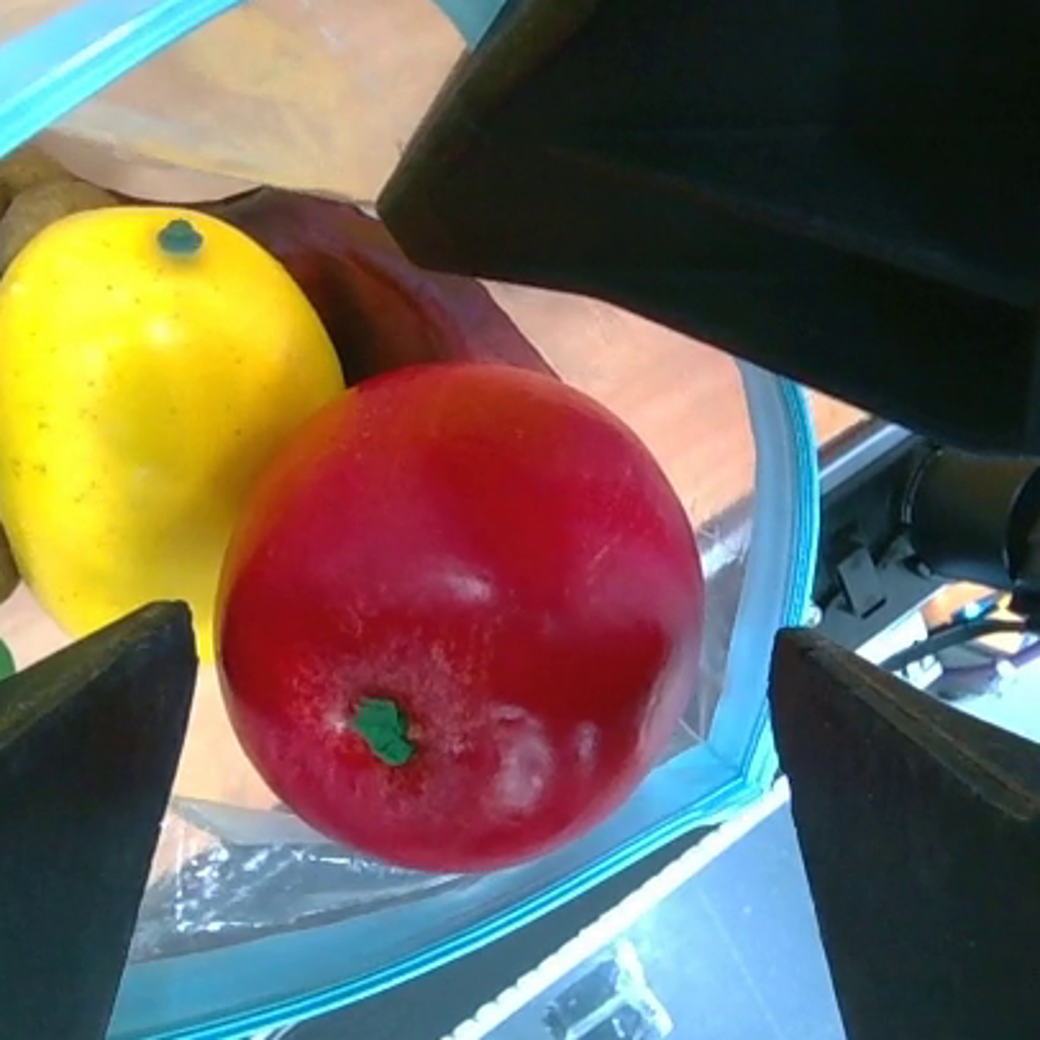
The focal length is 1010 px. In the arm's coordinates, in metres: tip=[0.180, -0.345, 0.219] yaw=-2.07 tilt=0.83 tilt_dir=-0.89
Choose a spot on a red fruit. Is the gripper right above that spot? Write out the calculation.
Red fruit: pixel (462, 595)
Where the gripper would land: (476, 640)
Offset right in the picture ~ -0.009 m
Offset up in the picture ~ 0.011 m
Picture right, in the arm's axes = (cos(yaw), sin(yaw)) = (cos(-2.07), sin(-2.07)) = (-0.479, -0.878)
Picture up, in the arm's axes = (-sin(yaw), cos(yaw)) = (0.878, -0.479)
Move = offset right * picture right + offset up * picture up = -0.009 * (-0.479, -0.878) + 0.011 * (0.878, -0.479) = (0.014, 0.003) m
New position = tip + move = (0.180, -0.345) + (0.014, 0.003) = (0.194, -0.342) m
Distance to move = sqrt(0.014**2 + 0.003**2) = 0.014 m
Lined up (within 0.02 m)? 0.014 < 0.02, so yes
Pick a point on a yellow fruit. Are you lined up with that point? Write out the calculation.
Yellow fruit: pixel (154, 359)
Where the gripper would land: (476, 640)
Offset right in the picture ~ -0.043 m
Offset up in the picture ~ 0.041 m
Picture right, in the arm's axes = (cos(yaw), sin(yaw)) = (cos(-2.07), sin(-2.07)) = (-0.479, -0.878)
Picture up, in the arm's axes = (-sin(yaw), cos(yaw)) = (0.878, -0.479)
Move = offset right * picture right + offset up * picture up = -0.043 * (-0.479, -0.878) + 0.041 * (0.878, -0.479) = (0.057, 0.018) m
New position = tip + move = (0.180, -0.345) + (0.057, 0.018) = (0.237, -0.327) m
Distance to move = sqrt(0.057**2 + 0.018**2) = 0.060 m
Lined up (within 0.02 m)? 0.060 >= 0.02, so no
